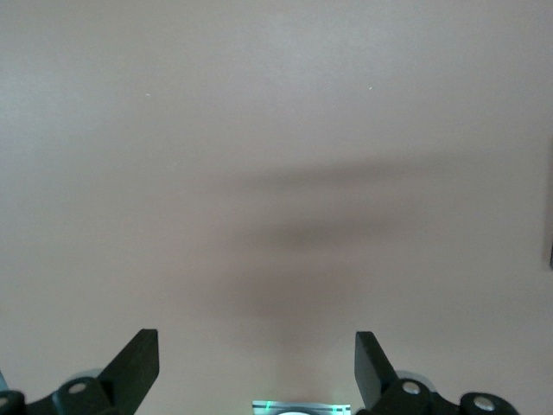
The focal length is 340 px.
Question: Who's closer to the camera, pixel (404, 354) or pixel (154, 374)?
Answer: pixel (154, 374)

Question: Which of pixel (540, 124) or pixel (59, 161) is the shorter distance from the camera?
Answer: pixel (540, 124)

Question: Work out how far pixel (223, 85) is from the camera's viewpoint. I need it in cm. Round it.
Answer: 48cm

Question: How far is pixel (182, 48) from where the picture was taken, in cm? Round it.
Answer: 48cm

Question: Camera-to-pixel (123, 386) range, in cm? Round it.
Answer: 12cm

Question: Estimate, in the real 3D scene, the distance from pixel (59, 161) to pixel (154, 374). I need it in cm. Round it.
Answer: 55cm

Question: Roughly how far is pixel (223, 85) from pixel (182, 48) in the actual scene, in cm? Round it.
Answer: 8cm

